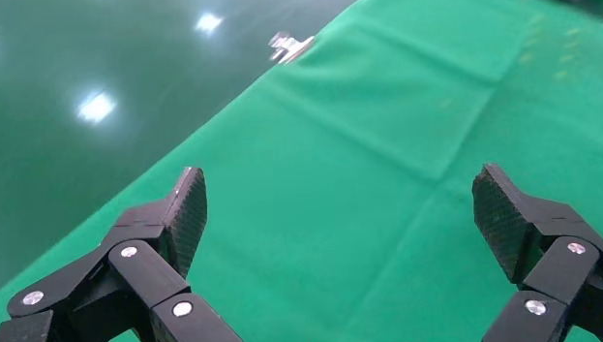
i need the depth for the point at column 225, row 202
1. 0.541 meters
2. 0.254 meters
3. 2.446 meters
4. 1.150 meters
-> 1.
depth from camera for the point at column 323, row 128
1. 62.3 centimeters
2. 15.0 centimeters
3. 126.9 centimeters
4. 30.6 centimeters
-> 1.
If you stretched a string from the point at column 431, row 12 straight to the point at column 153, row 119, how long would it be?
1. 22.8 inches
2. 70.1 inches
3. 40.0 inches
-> 1.
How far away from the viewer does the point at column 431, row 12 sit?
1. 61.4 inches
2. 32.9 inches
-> 2.
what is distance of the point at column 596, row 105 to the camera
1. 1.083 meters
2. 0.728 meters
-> 2.
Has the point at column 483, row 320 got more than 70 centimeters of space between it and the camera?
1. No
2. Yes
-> 1.
